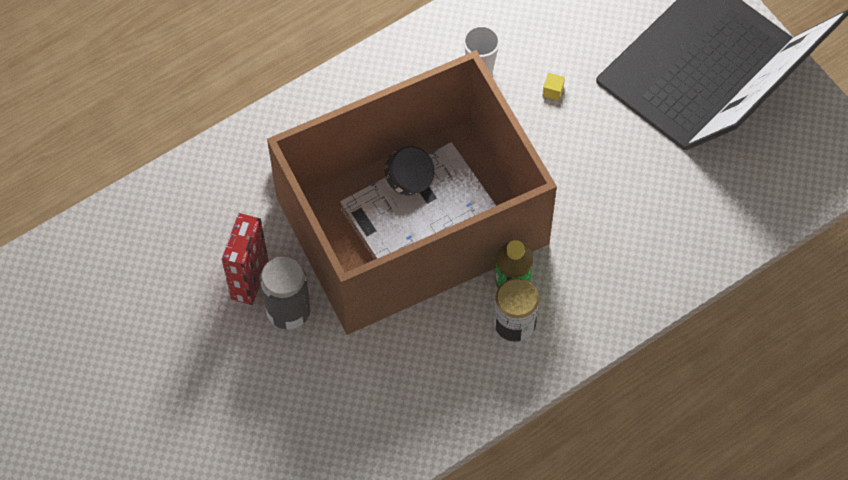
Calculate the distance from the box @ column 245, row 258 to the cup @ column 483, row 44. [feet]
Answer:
About 2.1 feet
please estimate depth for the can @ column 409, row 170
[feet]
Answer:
About 10.6 feet
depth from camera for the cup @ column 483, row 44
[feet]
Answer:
About 11.1 feet
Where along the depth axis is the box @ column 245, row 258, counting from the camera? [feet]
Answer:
About 10.0 feet
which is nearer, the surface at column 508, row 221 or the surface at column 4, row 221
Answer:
The surface at column 508, row 221
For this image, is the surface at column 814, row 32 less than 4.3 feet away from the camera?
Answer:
No
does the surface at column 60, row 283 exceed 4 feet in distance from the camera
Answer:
Yes
